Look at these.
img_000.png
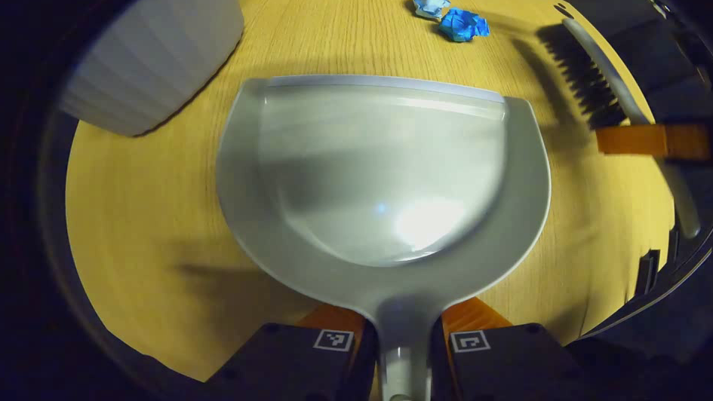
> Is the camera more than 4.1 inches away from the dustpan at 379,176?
Yes.
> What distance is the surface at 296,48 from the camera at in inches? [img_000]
6.4 inches.
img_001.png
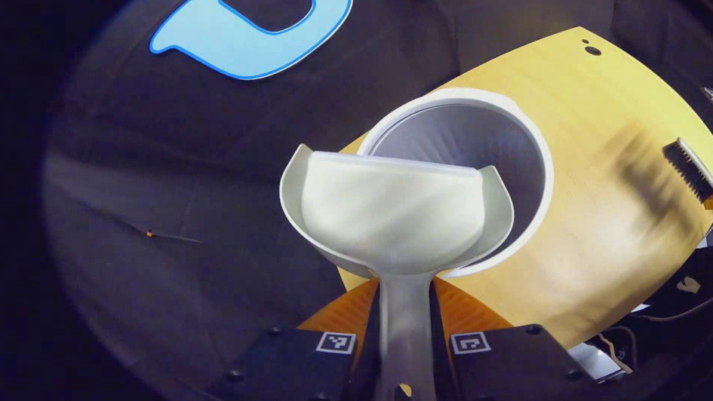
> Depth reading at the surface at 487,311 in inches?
3.4 inches.
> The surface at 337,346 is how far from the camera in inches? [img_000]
2.8 inches.
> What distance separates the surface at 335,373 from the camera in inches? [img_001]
2.2 inches.
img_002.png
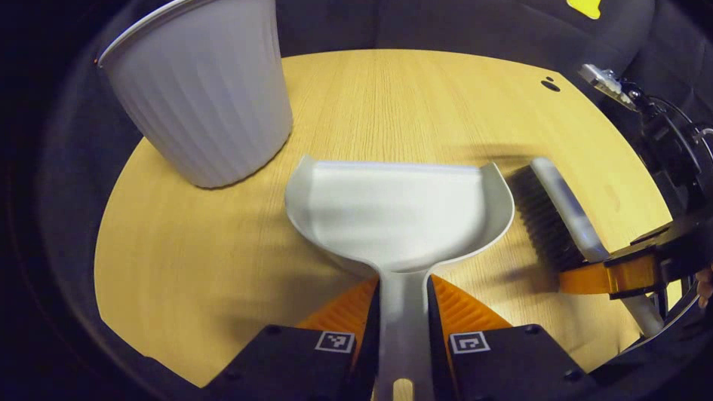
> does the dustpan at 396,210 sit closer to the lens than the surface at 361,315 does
No.
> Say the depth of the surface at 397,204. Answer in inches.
7.4 inches.
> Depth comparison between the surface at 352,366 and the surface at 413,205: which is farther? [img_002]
The surface at 413,205.
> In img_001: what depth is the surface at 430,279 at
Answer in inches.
4.8 inches.
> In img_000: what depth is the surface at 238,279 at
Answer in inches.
5.9 inches.
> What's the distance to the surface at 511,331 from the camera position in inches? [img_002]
2.5 inches.
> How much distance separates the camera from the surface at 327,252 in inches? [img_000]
5.5 inches.
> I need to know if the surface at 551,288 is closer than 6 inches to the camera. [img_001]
No.
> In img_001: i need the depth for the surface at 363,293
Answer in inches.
4.7 inches.
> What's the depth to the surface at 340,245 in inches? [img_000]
5.6 inches.
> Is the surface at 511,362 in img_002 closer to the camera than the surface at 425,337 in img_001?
Yes.
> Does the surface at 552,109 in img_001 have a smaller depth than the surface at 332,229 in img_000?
No.
